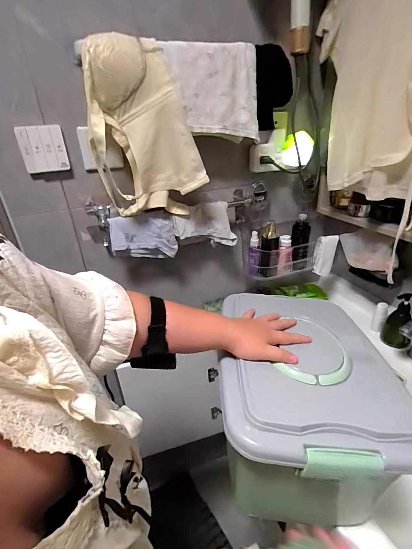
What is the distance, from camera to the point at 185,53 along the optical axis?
531 mm

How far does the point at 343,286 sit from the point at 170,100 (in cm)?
76.8

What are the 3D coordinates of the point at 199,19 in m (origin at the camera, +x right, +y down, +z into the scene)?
(-0.014, -0.559, 0.623)

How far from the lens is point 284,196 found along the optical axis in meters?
0.851

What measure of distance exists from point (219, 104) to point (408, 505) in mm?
895

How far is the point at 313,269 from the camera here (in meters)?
0.810

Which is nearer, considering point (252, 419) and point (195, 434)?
point (252, 419)

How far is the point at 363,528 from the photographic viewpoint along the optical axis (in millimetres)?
414

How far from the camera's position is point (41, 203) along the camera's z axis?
0.641 metres

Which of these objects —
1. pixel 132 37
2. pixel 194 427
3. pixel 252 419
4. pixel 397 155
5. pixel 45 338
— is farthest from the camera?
pixel 194 427

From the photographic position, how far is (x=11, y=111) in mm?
551

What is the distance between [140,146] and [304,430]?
574 millimetres

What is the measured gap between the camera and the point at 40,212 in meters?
0.648

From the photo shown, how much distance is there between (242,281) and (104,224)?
1.429 ft

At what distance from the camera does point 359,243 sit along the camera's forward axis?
30.24 inches

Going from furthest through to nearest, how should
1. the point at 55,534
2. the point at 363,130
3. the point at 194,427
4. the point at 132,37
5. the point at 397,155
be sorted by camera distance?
the point at 194,427 > the point at 363,130 > the point at 397,155 > the point at 132,37 > the point at 55,534

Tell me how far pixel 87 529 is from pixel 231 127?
0.666 metres

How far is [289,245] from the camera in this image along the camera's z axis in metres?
0.758

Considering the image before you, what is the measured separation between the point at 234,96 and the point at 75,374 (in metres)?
0.598

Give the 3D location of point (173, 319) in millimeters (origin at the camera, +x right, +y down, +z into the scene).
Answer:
(-46, 63, 399)

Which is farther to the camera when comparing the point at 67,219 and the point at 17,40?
the point at 67,219

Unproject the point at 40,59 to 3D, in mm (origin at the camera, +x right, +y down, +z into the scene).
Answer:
(-300, -390, 517)

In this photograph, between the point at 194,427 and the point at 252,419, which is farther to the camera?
the point at 194,427
